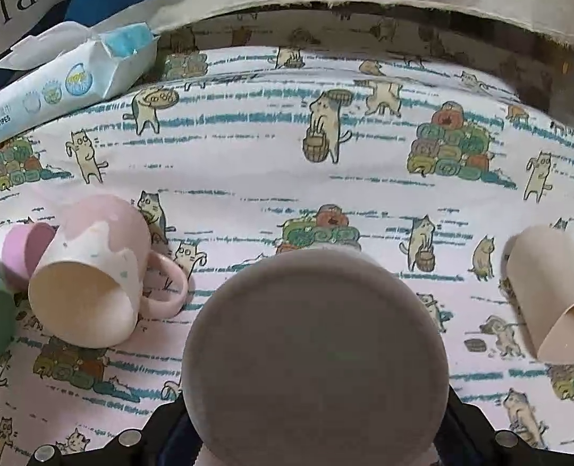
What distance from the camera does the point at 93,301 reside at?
204mm

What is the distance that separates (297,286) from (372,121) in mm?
181

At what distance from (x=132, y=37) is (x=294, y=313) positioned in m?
0.303

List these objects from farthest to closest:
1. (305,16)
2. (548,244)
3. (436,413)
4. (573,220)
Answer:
(305,16) > (573,220) > (548,244) > (436,413)

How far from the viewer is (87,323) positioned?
20.5cm

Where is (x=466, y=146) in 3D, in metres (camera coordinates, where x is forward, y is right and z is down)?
(0.227, 0.140, -0.074)

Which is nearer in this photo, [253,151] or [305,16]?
[253,151]

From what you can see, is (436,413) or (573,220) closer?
(436,413)

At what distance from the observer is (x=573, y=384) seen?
0.505 feet

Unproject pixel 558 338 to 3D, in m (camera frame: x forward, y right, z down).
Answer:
(0.184, 0.217, 0.076)

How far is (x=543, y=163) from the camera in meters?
0.224

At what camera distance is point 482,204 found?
0.253 meters

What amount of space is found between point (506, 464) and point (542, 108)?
1.223 ft

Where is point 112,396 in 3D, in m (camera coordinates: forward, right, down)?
(0.172, -0.118, 0.101)

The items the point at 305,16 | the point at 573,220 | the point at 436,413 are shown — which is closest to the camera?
the point at 436,413

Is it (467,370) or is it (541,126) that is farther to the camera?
(541,126)

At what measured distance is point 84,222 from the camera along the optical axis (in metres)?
0.197

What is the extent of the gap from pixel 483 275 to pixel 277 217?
0.198m

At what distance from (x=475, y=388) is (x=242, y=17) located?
0.403 metres

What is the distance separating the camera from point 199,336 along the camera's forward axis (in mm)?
80

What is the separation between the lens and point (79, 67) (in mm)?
191

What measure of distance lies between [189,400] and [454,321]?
21.1 centimetres

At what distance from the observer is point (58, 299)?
7.37 inches
